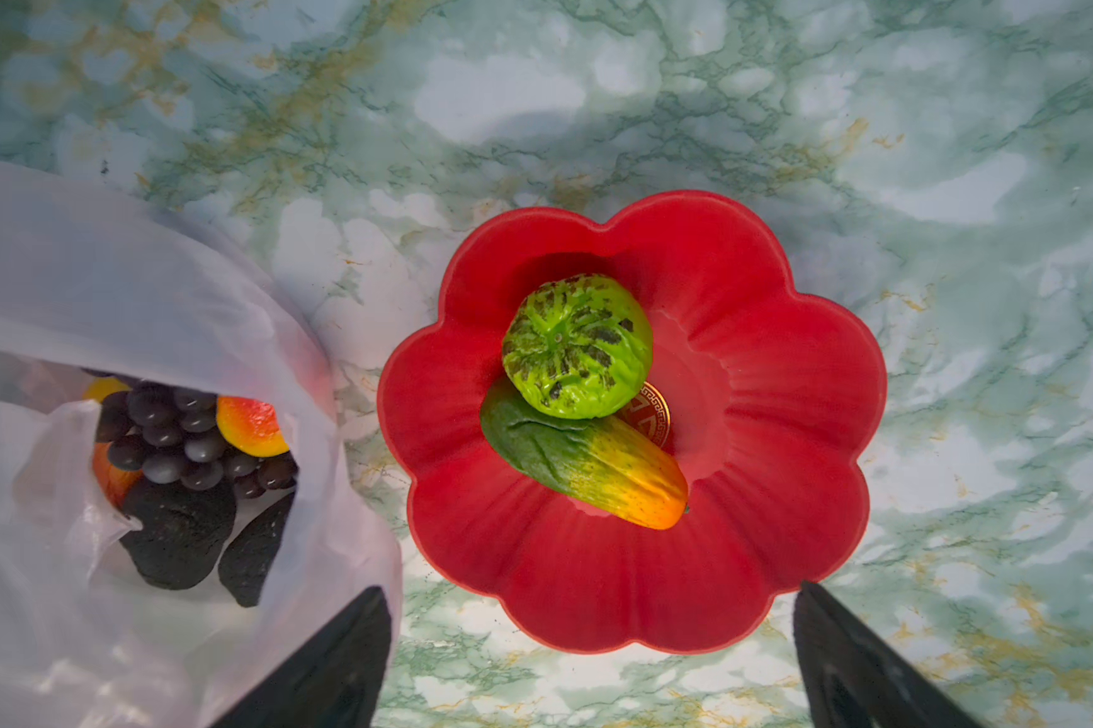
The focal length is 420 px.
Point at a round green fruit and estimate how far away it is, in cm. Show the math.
Position in the image: (577, 347)
Endpoints: (521, 392), (638, 303)
Span in the image = sqrt((638 - 521)^2 + (392 - 303)^2) = 147 px
True span: about 6.5 cm
Distance from the camera = focal length * true span / span in the image = 420 * 6.5 / 147 = 18.6 cm
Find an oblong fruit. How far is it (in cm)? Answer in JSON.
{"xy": [586, 458], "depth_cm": 21.9}
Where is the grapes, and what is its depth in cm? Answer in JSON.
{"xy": [174, 431], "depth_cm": 23.2}
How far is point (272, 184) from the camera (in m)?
0.23
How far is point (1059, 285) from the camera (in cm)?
21.8
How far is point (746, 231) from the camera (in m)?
0.17
